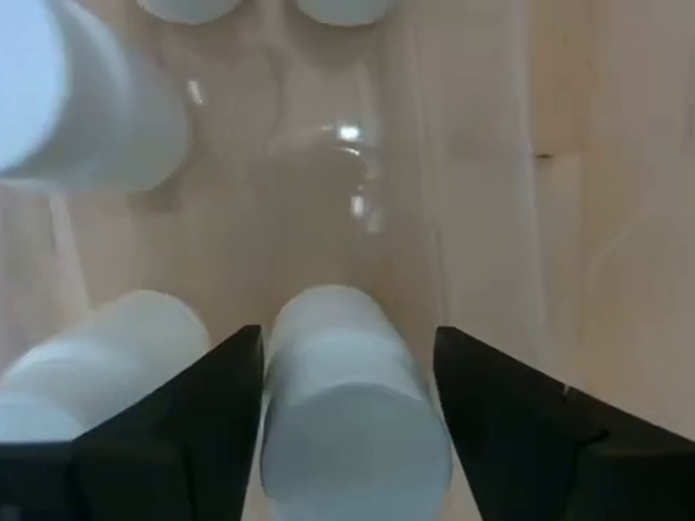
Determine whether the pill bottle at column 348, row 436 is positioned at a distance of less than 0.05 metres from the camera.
Nope
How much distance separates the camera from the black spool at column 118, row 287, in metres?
Not in the image
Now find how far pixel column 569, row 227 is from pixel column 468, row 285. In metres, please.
Roughly 0.039 metres
